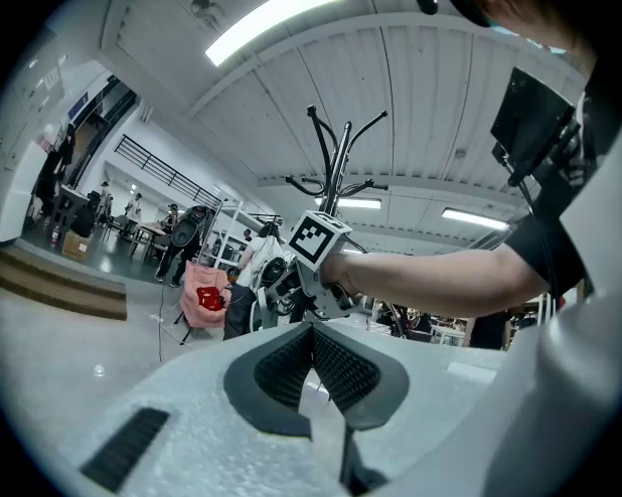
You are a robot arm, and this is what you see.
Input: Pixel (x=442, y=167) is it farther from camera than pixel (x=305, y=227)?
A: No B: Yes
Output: B
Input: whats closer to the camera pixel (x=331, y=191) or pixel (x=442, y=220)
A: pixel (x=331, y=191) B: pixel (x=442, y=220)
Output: A
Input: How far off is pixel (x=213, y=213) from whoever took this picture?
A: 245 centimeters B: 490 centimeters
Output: A
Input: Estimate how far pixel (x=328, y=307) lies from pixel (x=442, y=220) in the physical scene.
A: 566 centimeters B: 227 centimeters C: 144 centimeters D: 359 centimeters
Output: D
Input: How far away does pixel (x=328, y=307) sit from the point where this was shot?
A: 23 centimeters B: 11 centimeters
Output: A
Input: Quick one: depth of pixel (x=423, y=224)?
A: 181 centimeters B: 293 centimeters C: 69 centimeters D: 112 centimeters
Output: B
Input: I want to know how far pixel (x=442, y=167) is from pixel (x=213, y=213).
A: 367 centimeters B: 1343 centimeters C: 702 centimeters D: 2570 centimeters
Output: A
